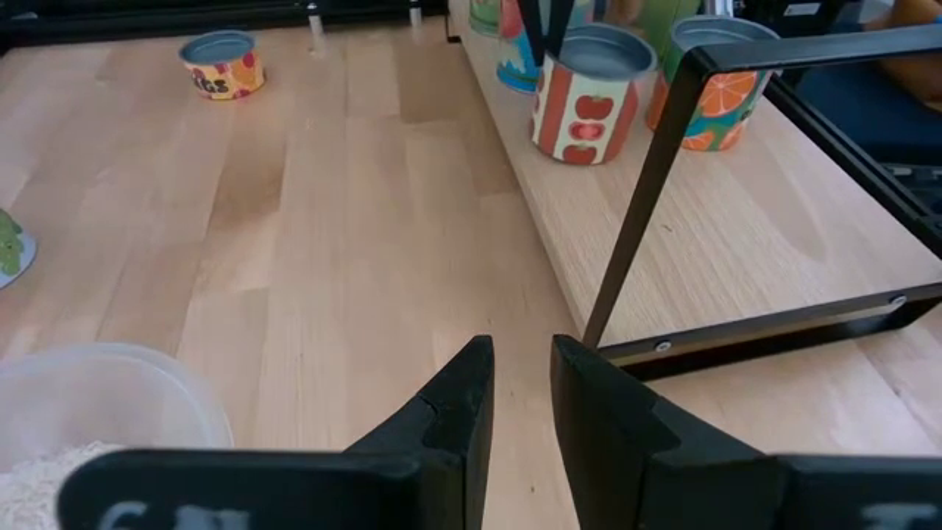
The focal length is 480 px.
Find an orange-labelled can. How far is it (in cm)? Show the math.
Position in the image: (221, 56)
Edges: (191, 75), (256, 55)
Apparent size = √((256 - 191)² + (75 - 55)²) = 68 px
Real size ≈ 5.6 cm
Depth = focal length · real size / apparent size = 480 · 5.6 / 68 = 39.5 cm
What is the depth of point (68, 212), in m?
0.332
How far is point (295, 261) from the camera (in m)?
0.306
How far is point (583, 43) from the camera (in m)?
0.280
